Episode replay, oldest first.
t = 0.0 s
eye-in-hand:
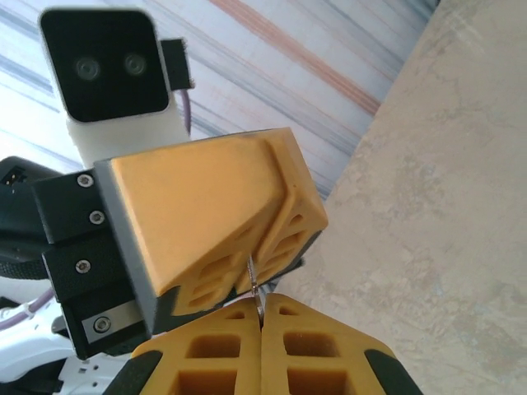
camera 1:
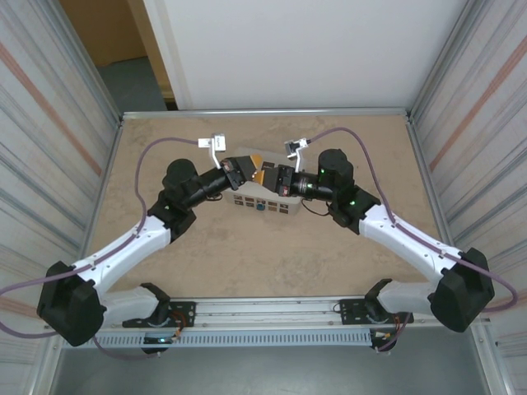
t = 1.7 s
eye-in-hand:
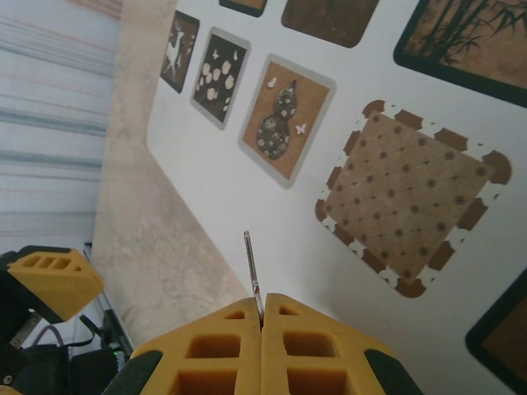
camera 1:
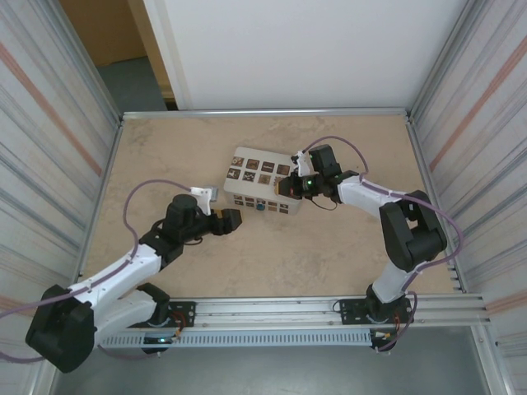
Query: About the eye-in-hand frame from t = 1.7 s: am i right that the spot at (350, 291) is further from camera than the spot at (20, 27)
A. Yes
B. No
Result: B
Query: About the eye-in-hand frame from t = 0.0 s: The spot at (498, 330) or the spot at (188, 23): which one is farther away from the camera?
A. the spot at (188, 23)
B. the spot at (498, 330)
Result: A
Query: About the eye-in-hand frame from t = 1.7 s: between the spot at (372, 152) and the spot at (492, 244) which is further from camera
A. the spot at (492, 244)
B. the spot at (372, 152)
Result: B
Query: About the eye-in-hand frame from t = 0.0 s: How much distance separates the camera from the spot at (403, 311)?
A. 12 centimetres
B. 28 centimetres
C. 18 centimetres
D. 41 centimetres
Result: D
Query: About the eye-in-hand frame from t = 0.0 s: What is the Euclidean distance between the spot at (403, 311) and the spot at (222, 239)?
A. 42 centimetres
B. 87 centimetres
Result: A
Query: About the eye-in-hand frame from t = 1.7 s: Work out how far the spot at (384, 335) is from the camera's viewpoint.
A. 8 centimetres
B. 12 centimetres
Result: A
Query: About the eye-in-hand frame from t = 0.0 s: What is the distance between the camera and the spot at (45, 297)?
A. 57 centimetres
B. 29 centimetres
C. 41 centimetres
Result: B
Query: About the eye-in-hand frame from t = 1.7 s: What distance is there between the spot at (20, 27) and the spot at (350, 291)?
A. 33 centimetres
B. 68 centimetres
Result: B
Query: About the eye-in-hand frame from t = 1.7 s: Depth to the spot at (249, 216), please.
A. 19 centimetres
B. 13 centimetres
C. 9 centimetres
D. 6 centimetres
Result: B
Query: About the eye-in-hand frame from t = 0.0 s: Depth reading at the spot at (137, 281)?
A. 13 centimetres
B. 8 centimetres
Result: B
